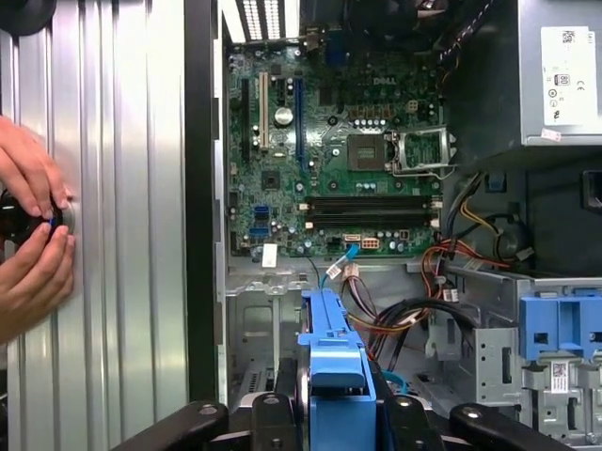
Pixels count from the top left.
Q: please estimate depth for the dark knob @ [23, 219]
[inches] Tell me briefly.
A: Depth: 15.5 inches.
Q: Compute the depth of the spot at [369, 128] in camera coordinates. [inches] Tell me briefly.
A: Approximately 16.9 inches.
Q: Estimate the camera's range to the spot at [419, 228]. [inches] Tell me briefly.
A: Somewhere near 17.0 inches.
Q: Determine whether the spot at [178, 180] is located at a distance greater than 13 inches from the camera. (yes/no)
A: Yes
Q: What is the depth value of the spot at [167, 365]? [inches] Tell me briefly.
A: The spot at [167, 365] sits about 17.4 inches away.
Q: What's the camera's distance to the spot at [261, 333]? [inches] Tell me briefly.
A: I'd estimate 17.4 inches.
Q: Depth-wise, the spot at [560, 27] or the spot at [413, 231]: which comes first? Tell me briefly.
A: The spot at [560, 27] is nearer.
